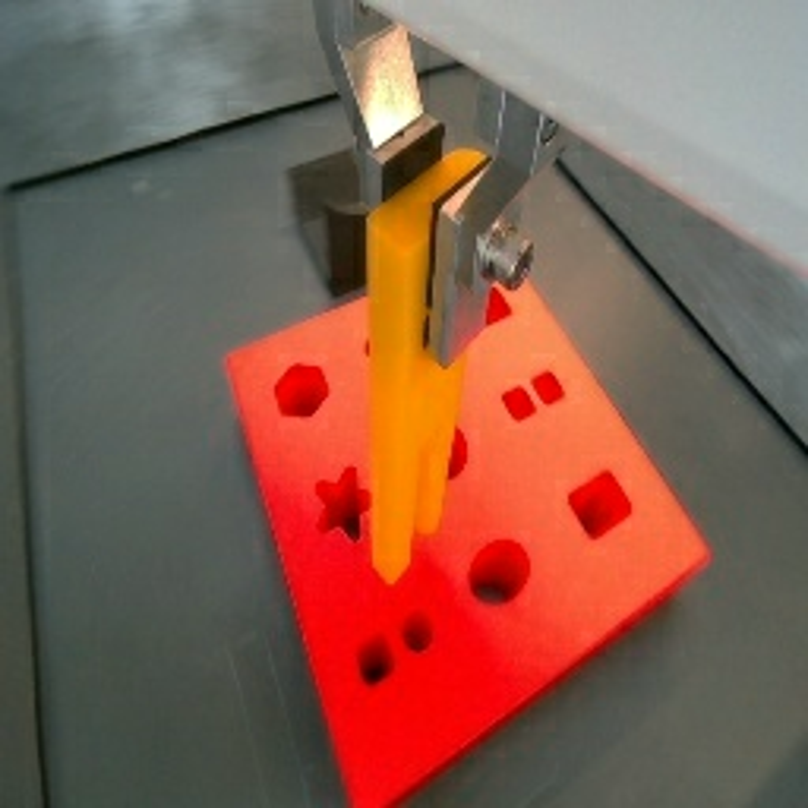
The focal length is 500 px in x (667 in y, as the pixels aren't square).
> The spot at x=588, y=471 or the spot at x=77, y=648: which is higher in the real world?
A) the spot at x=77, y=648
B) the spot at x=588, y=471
B)
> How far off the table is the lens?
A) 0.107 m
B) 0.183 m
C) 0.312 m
C)
